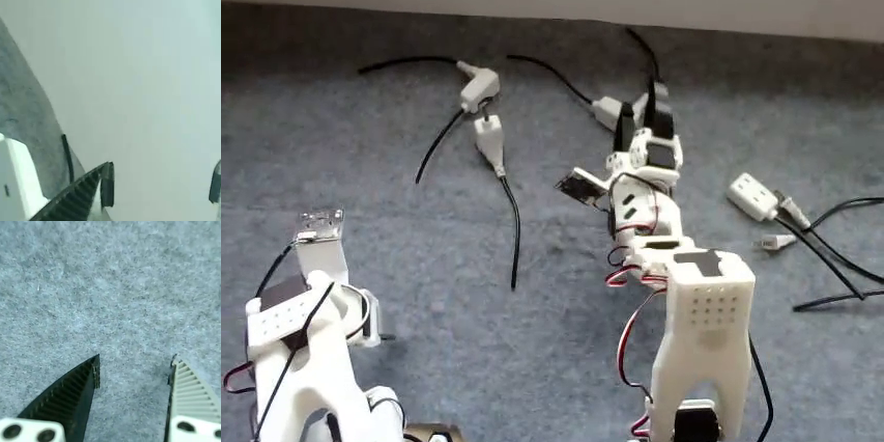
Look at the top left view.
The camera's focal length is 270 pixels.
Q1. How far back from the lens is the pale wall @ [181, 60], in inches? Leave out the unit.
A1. 11.8

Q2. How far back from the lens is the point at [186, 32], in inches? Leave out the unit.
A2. 11.4

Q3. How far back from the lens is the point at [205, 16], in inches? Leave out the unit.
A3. 11.2

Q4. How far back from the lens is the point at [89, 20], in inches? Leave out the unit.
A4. 11.2

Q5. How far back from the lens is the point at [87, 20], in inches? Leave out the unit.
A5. 11.2

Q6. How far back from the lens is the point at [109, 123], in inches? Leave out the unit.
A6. 12.6

